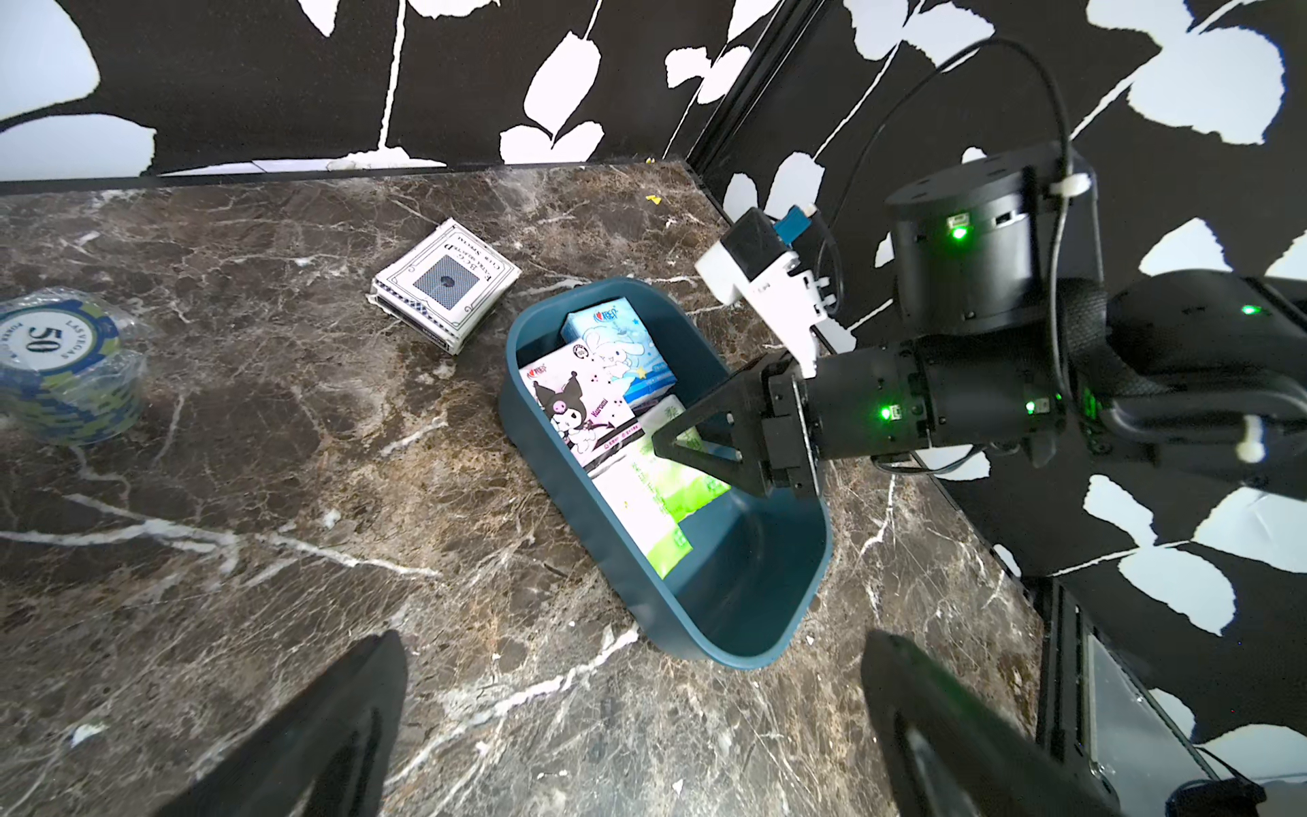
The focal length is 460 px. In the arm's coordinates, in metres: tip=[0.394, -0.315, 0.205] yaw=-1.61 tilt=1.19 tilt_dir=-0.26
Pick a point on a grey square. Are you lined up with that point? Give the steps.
Grey square: pixel (446, 283)
Where the gripper would land, going straight down: (461, 725)
Error right in the image: about -0.071 m
Error up in the image: about 0.240 m
Image right, in the arm's axes = (cos(yaw), sin(yaw)) = (cos(-1.61), sin(-1.61)) = (-0.039, -0.999)
Image up, in the arm's axes = (-sin(yaw), cos(yaw)) = (0.999, -0.039)
Move = error right * image right + error up * image up = -0.071 * (-0.039, -0.999) + 0.240 * (0.999, -0.039) = (0.243, 0.062) m
Goal = tip + move = (0.394, -0.315) + (0.243, 0.062) = (0.637, -0.253) m
Distance to move = sqrt(0.243^2 + 0.062^2) = 0.251 m
Lined up (within 0.02 m)? 0.251 >= 0.02, so no
